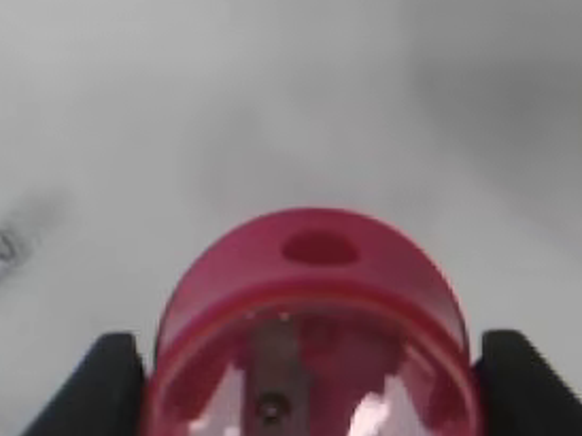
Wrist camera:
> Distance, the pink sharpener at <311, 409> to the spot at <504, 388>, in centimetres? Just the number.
1.9
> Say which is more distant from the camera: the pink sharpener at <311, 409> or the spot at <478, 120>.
spot at <478, 120>
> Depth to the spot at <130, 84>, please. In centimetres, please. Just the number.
15.3
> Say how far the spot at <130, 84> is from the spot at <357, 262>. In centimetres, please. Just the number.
6.1
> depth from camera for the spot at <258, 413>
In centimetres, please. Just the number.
10.1
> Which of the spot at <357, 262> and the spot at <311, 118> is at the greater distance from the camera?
spot at <311, 118>
